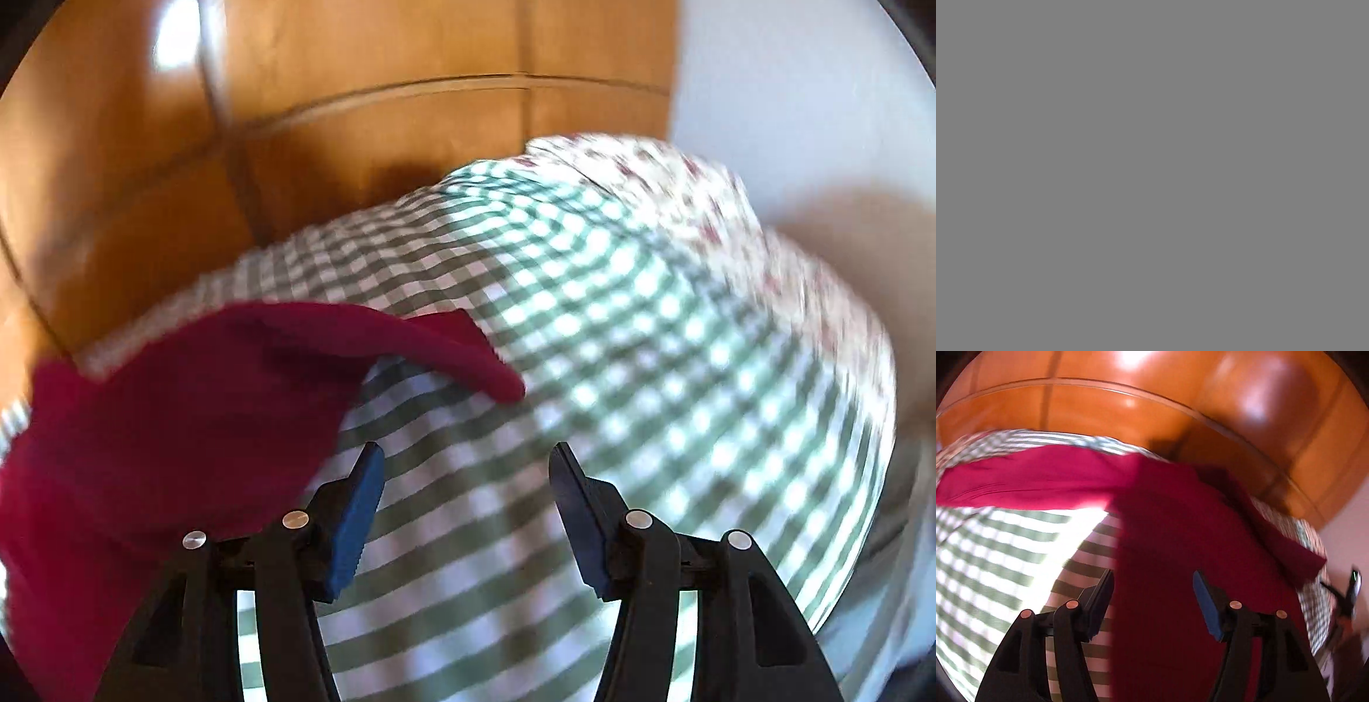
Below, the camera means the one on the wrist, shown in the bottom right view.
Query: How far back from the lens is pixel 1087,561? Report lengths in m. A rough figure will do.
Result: Around 0.17 m.
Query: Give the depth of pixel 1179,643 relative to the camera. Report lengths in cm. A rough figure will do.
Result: Maybe 15 cm.
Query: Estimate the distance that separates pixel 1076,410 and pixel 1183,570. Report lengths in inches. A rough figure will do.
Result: Roughly 18 in.
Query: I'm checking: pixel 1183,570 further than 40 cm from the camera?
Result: no
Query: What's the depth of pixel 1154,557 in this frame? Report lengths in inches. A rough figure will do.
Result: Roughly 8 in.
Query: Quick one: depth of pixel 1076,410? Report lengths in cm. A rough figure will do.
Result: That's 32 cm.
